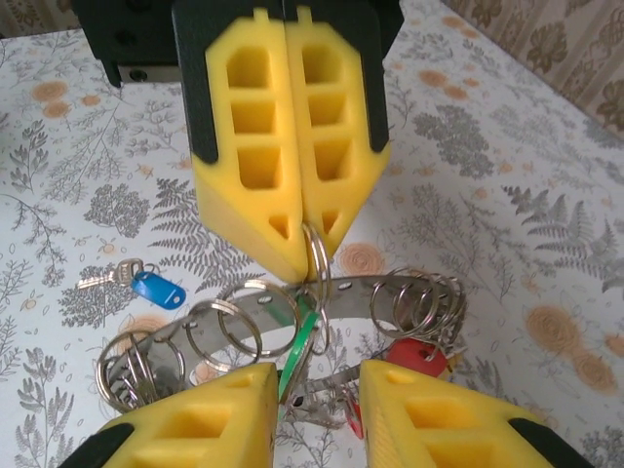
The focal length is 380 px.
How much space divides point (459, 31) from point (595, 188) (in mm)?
347

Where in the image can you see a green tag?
[302,341]

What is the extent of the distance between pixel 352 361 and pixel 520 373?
0.442ft

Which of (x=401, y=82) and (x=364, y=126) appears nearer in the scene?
(x=364, y=126)

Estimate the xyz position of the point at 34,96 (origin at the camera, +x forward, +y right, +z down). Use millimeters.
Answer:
(454, -338, -166)

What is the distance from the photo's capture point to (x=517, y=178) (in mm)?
428

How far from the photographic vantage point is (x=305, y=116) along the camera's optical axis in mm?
94

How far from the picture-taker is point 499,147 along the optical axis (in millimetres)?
457

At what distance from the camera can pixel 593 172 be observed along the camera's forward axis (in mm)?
443

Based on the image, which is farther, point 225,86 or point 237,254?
point 237,254

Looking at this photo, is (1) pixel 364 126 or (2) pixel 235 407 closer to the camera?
(2) pixel 235 407

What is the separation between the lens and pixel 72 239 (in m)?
0.34

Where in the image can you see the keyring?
(363, 291)

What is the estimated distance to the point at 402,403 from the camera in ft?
0.23

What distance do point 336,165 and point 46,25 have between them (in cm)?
71.7

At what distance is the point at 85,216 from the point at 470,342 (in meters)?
0.36

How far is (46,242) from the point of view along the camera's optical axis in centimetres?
34.0

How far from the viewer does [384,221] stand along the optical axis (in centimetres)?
38.0

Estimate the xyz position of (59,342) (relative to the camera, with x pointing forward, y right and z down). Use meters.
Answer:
(0.291, -0.197, 0.084)
